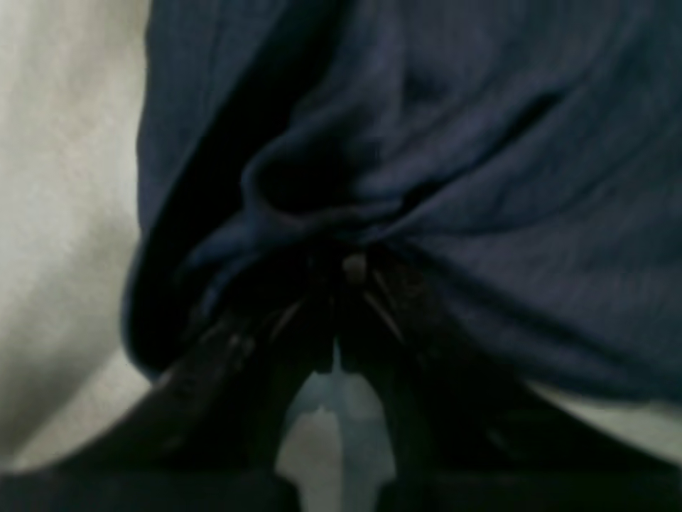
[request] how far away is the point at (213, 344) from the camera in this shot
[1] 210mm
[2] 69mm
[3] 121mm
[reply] [2]
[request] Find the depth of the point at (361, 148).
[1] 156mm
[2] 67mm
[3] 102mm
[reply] [3]
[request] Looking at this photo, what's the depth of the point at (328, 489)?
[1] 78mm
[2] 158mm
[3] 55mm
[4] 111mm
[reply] [4]
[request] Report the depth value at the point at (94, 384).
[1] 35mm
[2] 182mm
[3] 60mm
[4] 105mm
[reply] [4]
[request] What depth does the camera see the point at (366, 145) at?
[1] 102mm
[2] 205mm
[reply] [1]
